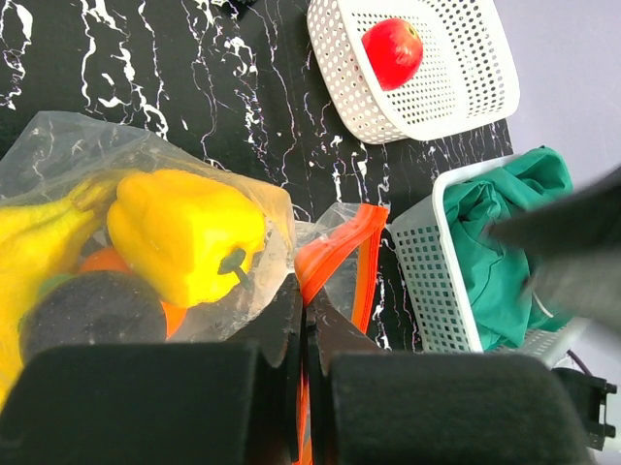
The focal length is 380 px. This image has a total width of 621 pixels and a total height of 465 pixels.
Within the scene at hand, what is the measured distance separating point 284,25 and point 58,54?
9.52 inches

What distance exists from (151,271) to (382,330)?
0.944ft

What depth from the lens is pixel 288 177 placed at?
0.40 m

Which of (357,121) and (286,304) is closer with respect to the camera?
(286,304)

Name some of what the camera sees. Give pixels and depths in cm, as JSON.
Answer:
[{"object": "dark round fruit", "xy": [92, 315], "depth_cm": 26.0}, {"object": "yellow pepper", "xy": [184, 233], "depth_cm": 23.3}]

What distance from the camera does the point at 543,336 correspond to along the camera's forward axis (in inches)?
20.05

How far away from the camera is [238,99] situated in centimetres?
38.2

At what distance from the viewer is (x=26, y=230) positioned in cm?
25.3

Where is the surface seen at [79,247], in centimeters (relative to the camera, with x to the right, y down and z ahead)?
(-16.6, 0.8, 26.8)

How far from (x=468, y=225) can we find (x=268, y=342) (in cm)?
35.3

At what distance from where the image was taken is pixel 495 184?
423mm

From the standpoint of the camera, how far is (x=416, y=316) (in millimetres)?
473

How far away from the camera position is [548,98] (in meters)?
0.72

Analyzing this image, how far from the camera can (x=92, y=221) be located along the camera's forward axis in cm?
27.4

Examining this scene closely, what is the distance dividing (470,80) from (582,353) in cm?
56.1

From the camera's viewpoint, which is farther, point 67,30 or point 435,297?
point 435,297

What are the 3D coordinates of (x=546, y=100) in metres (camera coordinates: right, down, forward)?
(0.453, -0.262, 0.722)

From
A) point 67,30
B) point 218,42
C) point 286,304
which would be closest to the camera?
point 286,304
